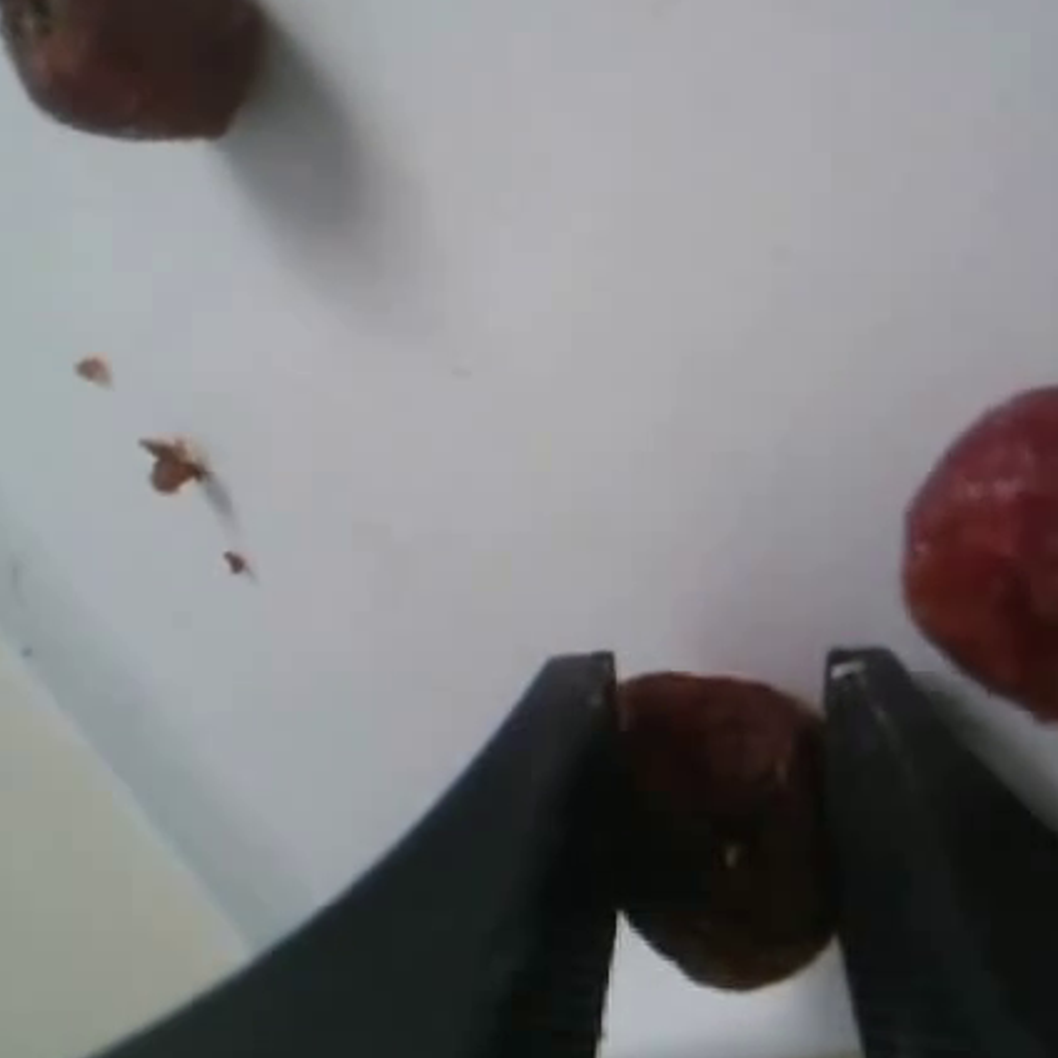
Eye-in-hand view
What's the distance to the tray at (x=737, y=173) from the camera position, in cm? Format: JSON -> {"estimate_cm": 11.1}
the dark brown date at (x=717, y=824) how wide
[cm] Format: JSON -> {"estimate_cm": 1.7}
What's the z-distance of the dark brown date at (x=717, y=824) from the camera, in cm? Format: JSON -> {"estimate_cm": 10.6}
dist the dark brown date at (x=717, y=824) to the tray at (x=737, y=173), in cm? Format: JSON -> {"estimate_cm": 5.7}
